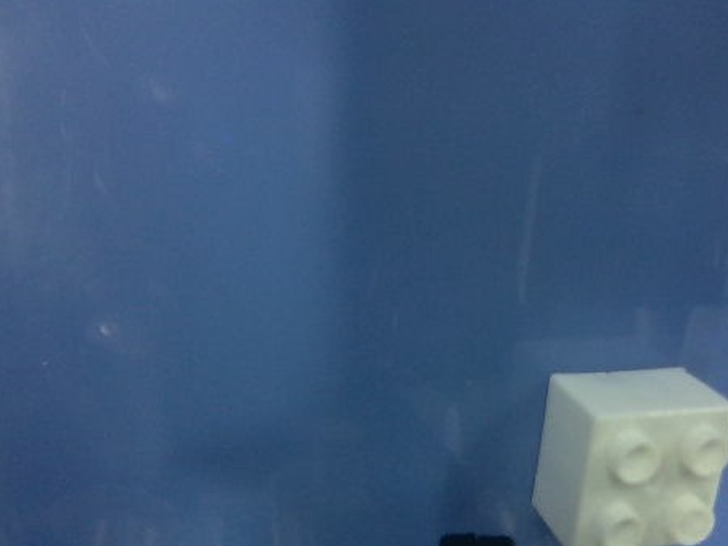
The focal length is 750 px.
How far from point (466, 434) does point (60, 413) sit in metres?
0.077

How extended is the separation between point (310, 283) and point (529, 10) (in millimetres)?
61

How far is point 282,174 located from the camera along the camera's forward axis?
130 mm

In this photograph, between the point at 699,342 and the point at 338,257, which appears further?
the point at 699,342

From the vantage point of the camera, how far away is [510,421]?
0.154 metres

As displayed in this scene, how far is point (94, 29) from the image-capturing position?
0.118 m

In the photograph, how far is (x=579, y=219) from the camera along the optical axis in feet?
0.473

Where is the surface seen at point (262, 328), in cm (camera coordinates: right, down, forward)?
(-1.8, 1.0, 13.7)

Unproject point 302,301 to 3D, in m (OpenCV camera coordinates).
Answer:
(-0.011, 0.005, 0.137)

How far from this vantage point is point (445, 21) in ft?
0.421

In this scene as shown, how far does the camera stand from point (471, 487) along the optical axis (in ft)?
0.515

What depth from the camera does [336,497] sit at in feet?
0.494

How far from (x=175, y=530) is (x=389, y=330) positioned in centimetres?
5.7

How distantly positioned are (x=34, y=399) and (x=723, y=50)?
0.463 ft

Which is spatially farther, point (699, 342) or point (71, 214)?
point (699, 342)

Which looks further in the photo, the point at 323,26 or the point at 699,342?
the point at 699,342

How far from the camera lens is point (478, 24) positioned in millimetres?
130

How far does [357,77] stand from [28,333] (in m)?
0.070

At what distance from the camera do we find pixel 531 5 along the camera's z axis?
0.131m

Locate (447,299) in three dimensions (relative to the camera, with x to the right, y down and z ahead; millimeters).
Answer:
(16, 5, 143)
